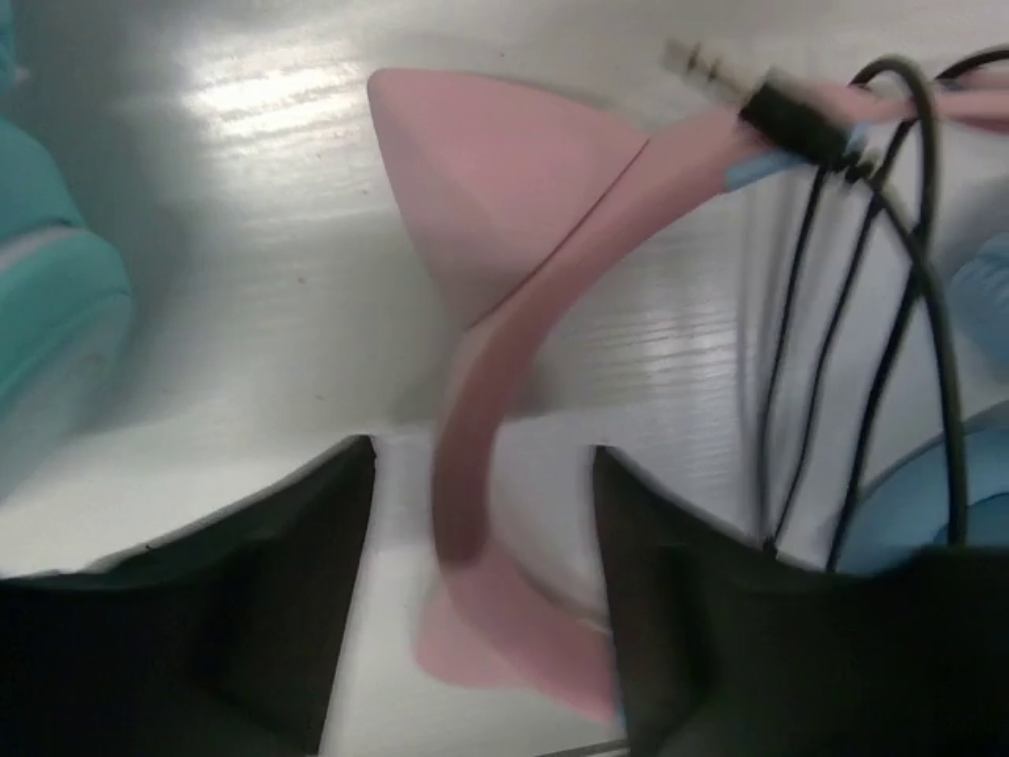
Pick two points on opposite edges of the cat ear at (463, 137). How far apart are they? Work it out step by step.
True size ≈ 5.0 cm
Opposite edges: (396, 70), (563, 237)
Apparent size = sqrt((563 - 396)^2 + (237 - 70)^2) = 236 px
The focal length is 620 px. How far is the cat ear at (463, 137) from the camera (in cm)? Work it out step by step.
Distance = focal length * true size / apparent size = 620 * 5.0 / 236 = 13.1 cm
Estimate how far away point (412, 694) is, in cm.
20.7
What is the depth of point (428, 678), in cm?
20.5
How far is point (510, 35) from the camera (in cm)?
13.0
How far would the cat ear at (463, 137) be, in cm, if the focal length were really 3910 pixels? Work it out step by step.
Distance = focal length * true size / apparent size = 3910 * 5.0 / 236 = 82.8 cm
